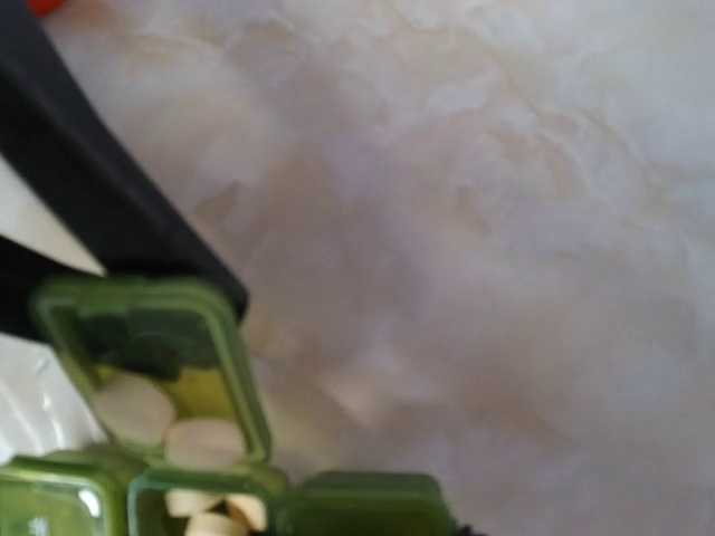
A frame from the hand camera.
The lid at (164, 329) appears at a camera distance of three inches.
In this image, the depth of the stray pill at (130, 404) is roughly three inches.
